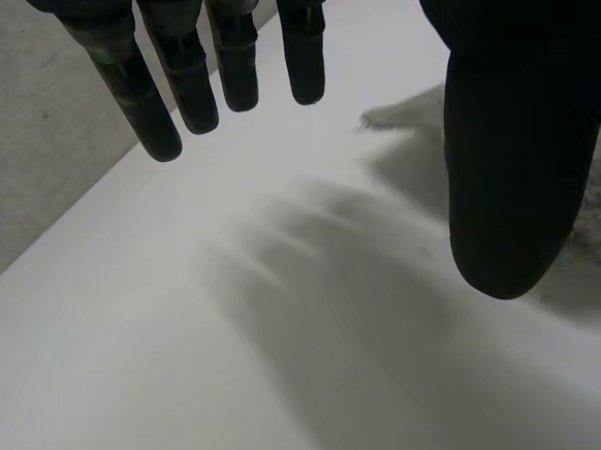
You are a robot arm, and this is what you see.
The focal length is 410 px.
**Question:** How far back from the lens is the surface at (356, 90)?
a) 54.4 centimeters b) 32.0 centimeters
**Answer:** b)

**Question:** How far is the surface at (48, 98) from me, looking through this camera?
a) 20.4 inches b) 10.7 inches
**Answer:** a)

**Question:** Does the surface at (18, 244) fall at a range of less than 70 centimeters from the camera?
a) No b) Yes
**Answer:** b)

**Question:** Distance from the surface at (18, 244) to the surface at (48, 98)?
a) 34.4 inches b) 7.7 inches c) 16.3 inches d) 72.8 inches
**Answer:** b)

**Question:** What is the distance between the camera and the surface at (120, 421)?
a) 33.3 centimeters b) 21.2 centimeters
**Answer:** b)

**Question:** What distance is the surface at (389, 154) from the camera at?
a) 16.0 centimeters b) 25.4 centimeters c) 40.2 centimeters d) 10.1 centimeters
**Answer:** b)

